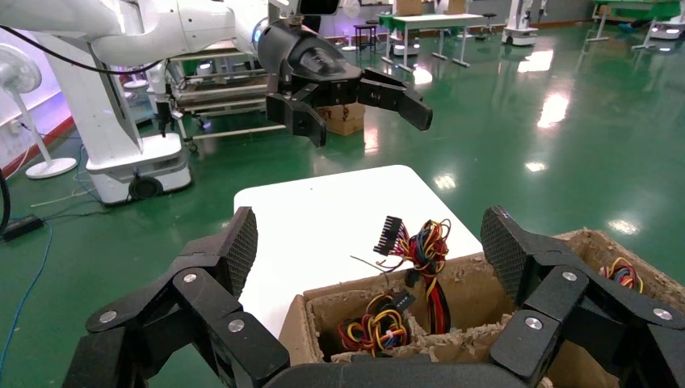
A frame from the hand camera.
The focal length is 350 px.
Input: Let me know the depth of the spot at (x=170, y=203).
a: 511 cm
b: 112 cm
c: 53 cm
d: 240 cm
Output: d
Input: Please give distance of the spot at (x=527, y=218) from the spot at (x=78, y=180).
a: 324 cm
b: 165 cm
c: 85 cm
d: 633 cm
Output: a
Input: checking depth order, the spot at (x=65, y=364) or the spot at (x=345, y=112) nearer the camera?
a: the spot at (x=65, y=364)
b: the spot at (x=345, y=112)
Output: a
